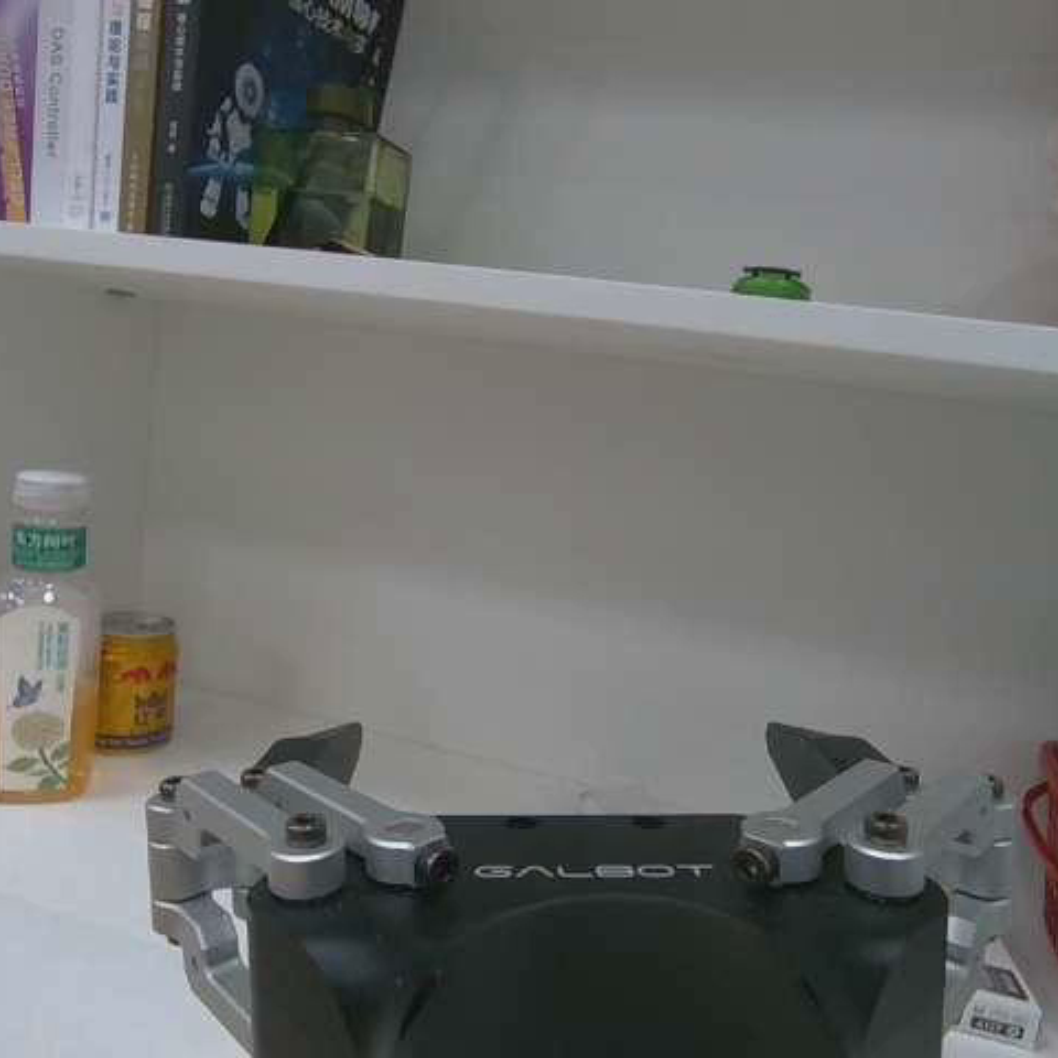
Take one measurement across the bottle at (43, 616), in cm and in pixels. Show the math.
Real size ~ 20.2 cm
Edge pixels: (36, 800), (49, 472)
Size in pixels = sqrt((49 - 36)**2 + (800 - 472)**2) = 328 px
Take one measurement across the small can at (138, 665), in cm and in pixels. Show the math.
Real size ~ 9.5 cm
Edge pixels: (135, 747), (141, 612)
Size in pixels = sqrt((141 - 135)**2 + (747 - 612)**2) = 135 px
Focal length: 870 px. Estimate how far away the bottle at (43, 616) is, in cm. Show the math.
Distance from the camera = focal length * real size / size in pixels = 870 * 20.2 / 328 = 53.6 cm
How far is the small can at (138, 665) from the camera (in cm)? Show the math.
Distance from the camera = focal length * real size / size in pixels = 870 * 9.5 / 135 = 61.2 cm
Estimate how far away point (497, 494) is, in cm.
66.3
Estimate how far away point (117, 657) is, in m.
0.594
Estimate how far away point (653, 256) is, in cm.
60.9
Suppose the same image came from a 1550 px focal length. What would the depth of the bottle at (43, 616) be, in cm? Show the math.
Distance from the camera = focal length * real size / size in pixels = 1550 * 20.2 / 328 = 95.5 cm
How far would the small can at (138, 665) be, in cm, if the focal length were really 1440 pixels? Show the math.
Distance from the camera = focal length * real size / size in pixels = 1440 * 9.5 / 135 = 101.3 cm
